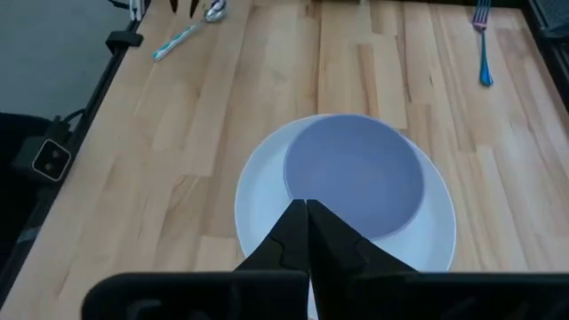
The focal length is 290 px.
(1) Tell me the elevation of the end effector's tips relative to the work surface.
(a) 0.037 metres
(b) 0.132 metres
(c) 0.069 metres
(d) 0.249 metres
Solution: d
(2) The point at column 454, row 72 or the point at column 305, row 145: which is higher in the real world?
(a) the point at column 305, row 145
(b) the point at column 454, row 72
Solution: a
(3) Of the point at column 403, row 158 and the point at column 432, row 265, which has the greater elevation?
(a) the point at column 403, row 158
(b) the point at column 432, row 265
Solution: a
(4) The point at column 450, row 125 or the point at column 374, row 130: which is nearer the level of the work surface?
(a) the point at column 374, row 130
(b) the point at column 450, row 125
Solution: b
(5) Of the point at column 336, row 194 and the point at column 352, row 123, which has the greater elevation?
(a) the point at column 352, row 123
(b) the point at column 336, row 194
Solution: a
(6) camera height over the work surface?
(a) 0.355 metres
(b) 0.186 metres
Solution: a
